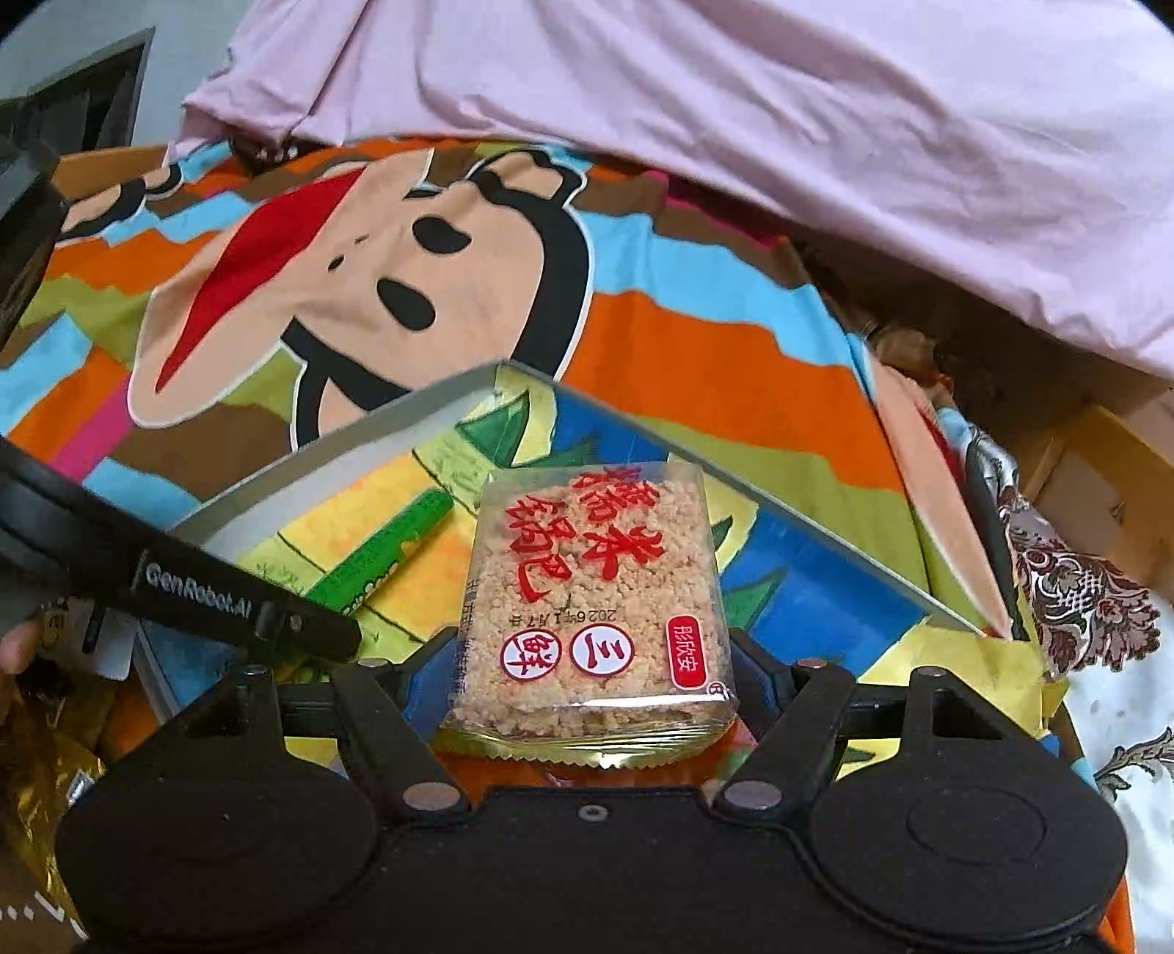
100 mm of clearance, enough for the red-wrapped snack? (yes/no)
=> Yes
